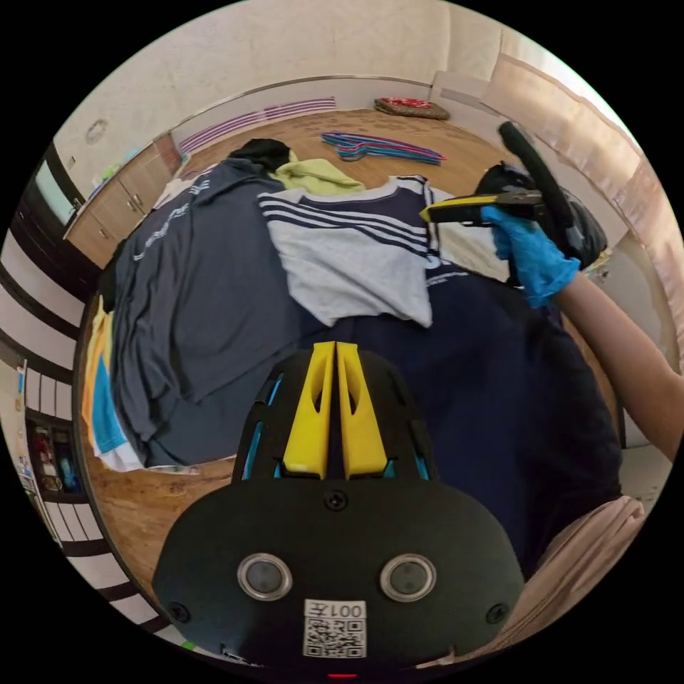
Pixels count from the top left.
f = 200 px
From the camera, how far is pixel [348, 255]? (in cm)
Pixel [348, 255] sits about 24.5 centimetres away.
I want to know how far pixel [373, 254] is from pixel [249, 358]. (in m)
I get 0.207 metres.
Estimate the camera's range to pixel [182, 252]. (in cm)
Around 23.5 centimetres.
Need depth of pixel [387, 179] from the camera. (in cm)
Approximately 38.9 centimetres.
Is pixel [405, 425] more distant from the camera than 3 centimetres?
Yes
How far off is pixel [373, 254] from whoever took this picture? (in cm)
The camera is 25.3 centimetres from pixel [373, 254].
